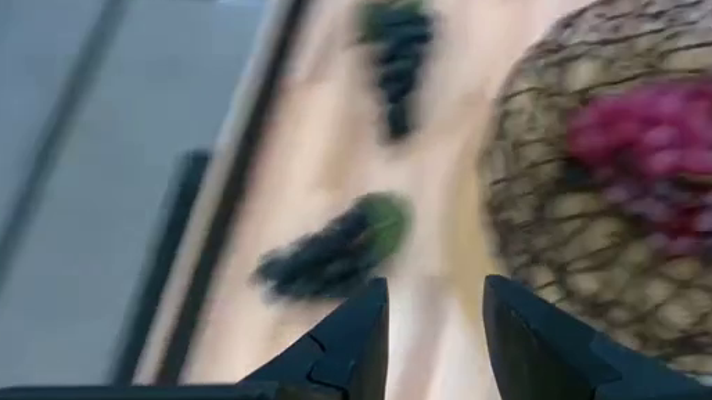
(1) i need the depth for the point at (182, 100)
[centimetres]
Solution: 168.0cm
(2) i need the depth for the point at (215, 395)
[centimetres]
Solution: 3.6cm
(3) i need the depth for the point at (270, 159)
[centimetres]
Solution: 47.6cm
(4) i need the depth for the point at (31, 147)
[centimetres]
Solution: 181.0cm
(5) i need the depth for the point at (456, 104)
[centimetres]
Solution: 44.2cm
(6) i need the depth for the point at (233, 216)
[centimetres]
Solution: 46.5cm
